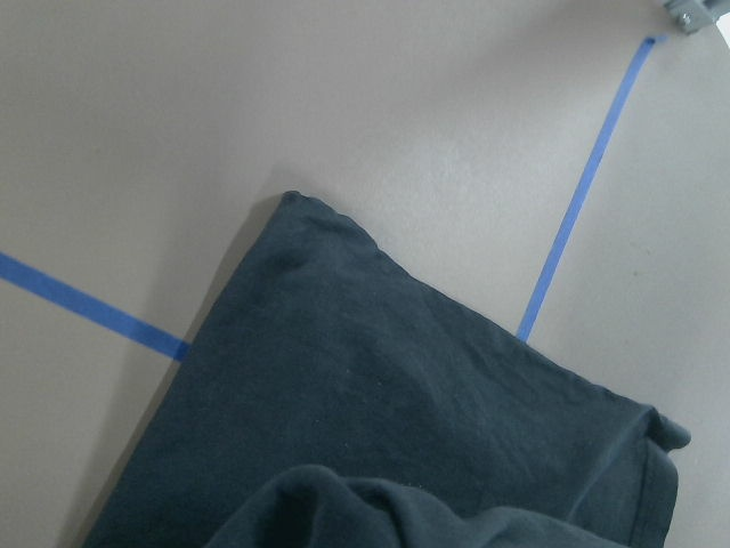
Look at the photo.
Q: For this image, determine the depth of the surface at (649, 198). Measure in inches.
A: 15.6 inches
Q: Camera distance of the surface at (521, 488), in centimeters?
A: 33.2 centimeters
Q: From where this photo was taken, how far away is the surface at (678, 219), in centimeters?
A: 40.8 centimeters
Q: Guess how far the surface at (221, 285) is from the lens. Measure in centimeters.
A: 27.0 centimeters
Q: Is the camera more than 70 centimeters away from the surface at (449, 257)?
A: no
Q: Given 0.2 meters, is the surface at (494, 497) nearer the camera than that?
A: no
